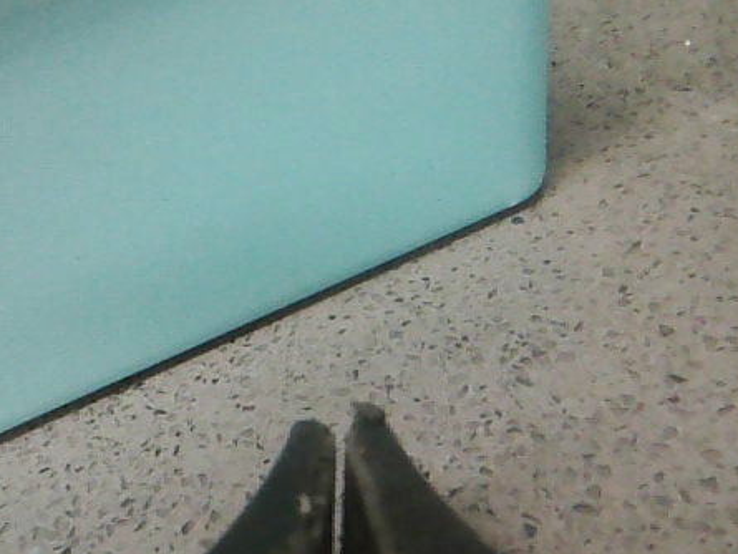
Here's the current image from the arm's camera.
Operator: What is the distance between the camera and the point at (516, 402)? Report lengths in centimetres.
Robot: Roughly 16.6 centimetres from the viewpoint.
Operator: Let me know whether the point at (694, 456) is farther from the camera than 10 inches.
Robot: no
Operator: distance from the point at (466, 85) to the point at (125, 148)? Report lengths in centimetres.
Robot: approx 7.4 centimetres
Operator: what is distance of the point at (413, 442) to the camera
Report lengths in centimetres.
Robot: I'd say 16.3 centimetres.
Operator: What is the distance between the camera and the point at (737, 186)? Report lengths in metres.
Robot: The camera is 0.202 metres from the point at (737, 186).
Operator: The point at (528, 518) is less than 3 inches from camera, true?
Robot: no
